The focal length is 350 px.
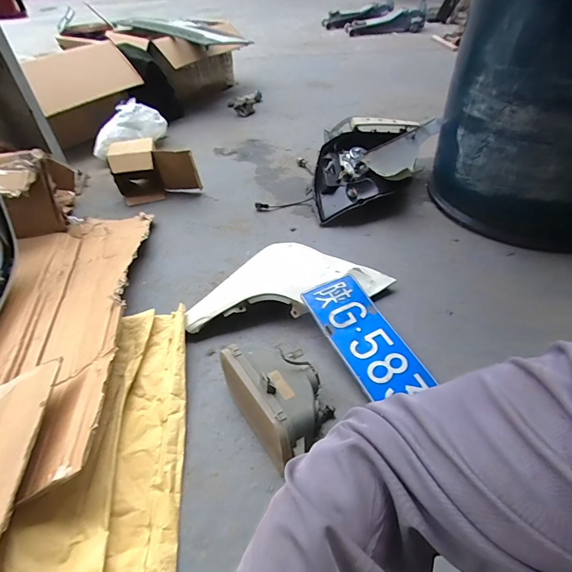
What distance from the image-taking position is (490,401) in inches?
8.29

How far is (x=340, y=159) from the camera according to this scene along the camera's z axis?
1150 millimetres

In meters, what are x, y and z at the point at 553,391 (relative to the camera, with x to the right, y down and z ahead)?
(0.145, 0.058, 0.189)

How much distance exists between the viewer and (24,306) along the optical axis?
836mm

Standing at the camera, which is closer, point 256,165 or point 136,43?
point 256,165

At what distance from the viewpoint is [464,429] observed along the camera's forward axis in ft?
0.68

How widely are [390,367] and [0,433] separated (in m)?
0.68

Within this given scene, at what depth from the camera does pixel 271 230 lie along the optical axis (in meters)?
1.07

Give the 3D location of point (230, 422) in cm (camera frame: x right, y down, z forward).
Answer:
(-10.0, 24.8, 63.0)

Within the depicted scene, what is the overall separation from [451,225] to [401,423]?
941mm

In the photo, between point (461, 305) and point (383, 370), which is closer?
point (383, 370)

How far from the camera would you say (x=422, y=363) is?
27.60 inches

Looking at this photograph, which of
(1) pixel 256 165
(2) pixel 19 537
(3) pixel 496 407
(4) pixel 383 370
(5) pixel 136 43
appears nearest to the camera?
(3) pixel 496 407

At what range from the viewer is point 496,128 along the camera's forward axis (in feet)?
2.79

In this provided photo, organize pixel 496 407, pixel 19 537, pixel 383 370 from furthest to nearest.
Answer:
1. pixel 383 370
2. pixel 19 537
3. pixel 496 407

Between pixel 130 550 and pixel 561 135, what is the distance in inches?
44.50

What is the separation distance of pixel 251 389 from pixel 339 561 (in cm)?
39.9

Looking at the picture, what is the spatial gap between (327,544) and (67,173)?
135.4 centimetres

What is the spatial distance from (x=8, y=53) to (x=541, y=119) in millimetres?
1447

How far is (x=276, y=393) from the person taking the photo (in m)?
0.58

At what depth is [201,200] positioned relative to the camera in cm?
120.6

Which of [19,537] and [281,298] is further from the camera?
[281,298]

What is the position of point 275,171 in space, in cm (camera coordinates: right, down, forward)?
(-3.8, -43.9, 133.0)
